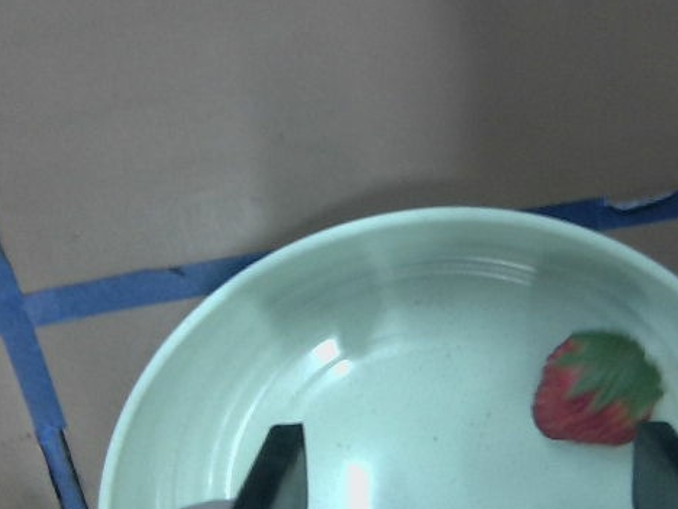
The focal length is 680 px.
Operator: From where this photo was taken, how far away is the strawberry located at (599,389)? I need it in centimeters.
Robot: 18 cm
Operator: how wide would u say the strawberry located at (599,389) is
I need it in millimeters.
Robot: 34 mm
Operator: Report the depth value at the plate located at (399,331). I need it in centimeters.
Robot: 19 cm
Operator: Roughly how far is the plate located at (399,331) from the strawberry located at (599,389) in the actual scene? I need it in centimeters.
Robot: 6 cm
